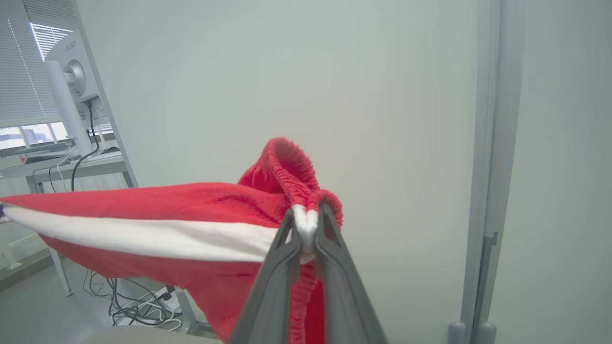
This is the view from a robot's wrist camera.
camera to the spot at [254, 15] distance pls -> 359 mm.
